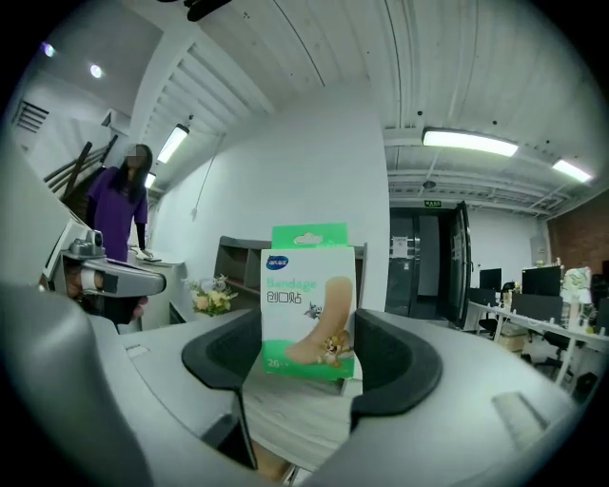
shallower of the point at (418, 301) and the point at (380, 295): The point at (380, 295).
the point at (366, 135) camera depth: 688 mm.
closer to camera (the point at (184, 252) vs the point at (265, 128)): The point at (265, 128).
